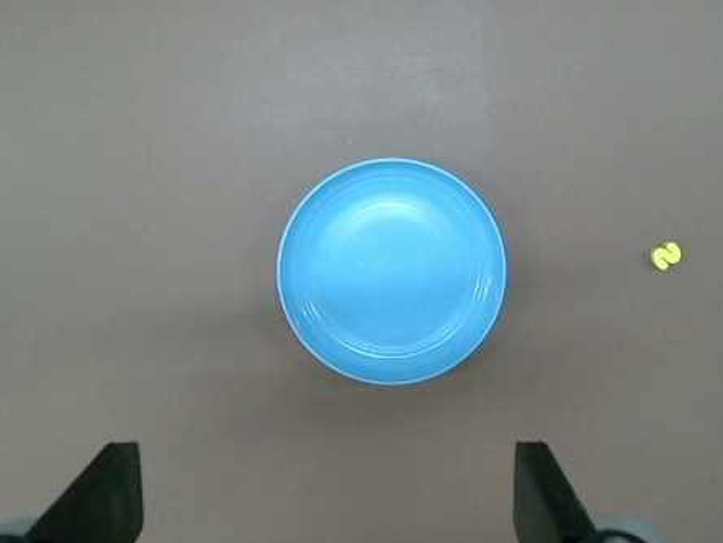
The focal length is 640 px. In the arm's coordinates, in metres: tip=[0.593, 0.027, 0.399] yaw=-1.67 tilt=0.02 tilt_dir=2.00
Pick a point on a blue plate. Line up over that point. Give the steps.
Blue plate: at (391, 257)
Spot straight below the gripper: (367, 242)
Offset right in the image ≈ 0.022 m
Offset up in the image ≈ -0.015 m
Image right, in the arm's axes = (cos(yaw), sin(yaw)) = (cos(-1.67), sin(-1.67)) = (-0.099, -0.995)
Image up, in the arm's axes = (-sin(yaw), cos(yaw)) = (0.995, -0.099)
Move = offset right × image right + offset up × image up = 0.022 × (-0.099, -0.995) + (-0.015) × (0.995, -0.099) = (-0.017, -0.020) m
New position = tip + move = (0.593, 0.027) + (-0.017, -0.020) = (0.576, 0.007) m
Distance to move = √((-0.017)² + (-0.020)²) = 0.026 m
Lined up before the move (within 0.02 m)? 0.026 ≥ 0.02, so no
